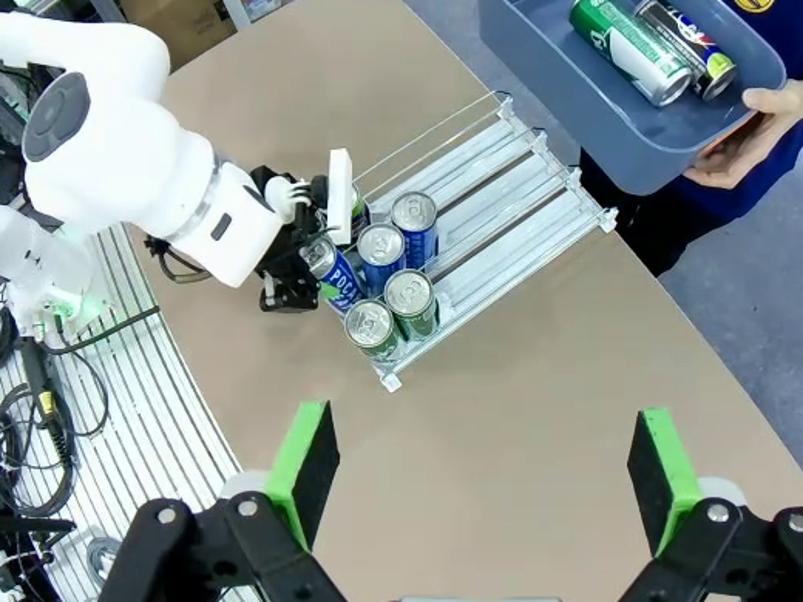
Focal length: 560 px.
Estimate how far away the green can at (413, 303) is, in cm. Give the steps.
Physical size ~ 4.8 cm
Edges: (393, 314), (435, 293)
Apparent size = sqrt((435 - 393)**2 + (314 - 293)**2) = 47 px
Depth = focal length * physical size / apparent size = 560 * 4.8 / 47 = 57.2 cm
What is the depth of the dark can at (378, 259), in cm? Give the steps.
Physical size ~ 4.7 cm
Edges: (361, 261), (404, 257)
Apparent size = sqrt((404 - 361)**2 + (261 - 257)**2) = 43 px
Depth = focal length * physical size / apparent size = 560 * 4.7 / 43 = 61.2 cm
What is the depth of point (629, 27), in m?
0.51
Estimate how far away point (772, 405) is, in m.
1.56
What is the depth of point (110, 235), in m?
0.90
